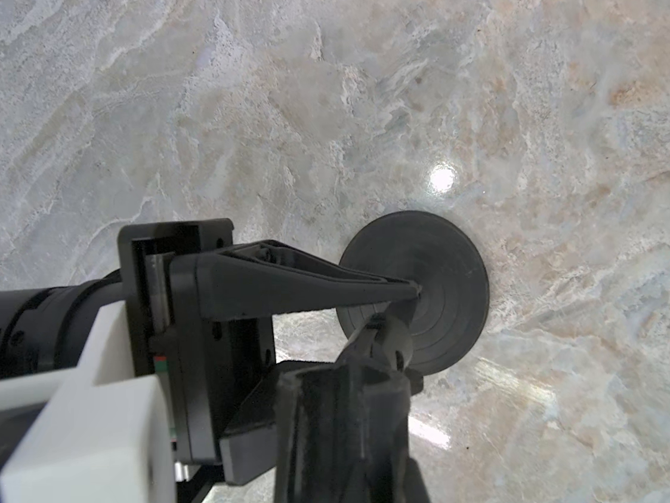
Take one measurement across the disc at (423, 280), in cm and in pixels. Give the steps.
Actual size ≈ 11.1 cm
Edges: (381, 217), (470, 348)
Size in the image = √((470 - 381)² + (348 - 217)²) = 158 px
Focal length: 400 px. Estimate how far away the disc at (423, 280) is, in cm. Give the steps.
Distance from the camera = focal length · actual size / size in the image = 400 · 11.1 / 158 = 28.1 cm
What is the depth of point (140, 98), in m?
0.323
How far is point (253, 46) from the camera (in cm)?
30.8
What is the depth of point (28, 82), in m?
0.336
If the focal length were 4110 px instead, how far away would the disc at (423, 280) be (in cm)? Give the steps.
Distance from the camera = focal length · actual size / size in the image = 4110 · 11.1 / 158 = 288.7 cm
